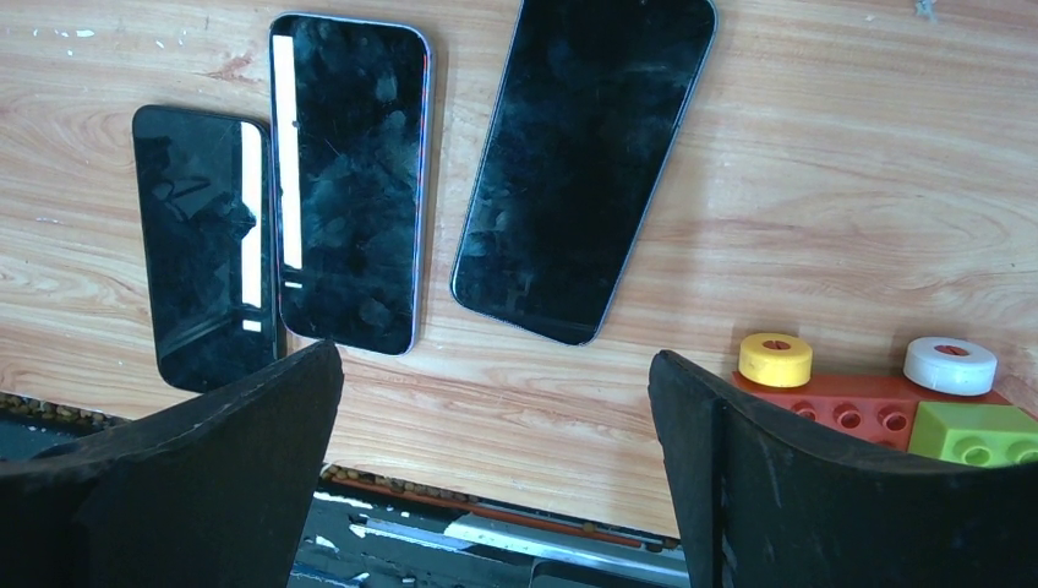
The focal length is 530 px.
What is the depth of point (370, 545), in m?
0.31
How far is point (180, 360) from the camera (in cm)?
28.0
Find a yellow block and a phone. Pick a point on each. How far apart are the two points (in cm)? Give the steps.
Yellow block: at (776, 354), depth ≈ 20.7 cm
Phone: at (604, 66), depth ≈ 19.7 cm
Offset in the image plane ≈ 13.0 cm
Depth offset = 20.7 - 19.7 = 1.0 cm
Straight-line distance = √(offset in the image plane² + depth offset²) = √(13.0² + 1.0²) = 13.0 cm
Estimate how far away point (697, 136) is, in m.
0.21
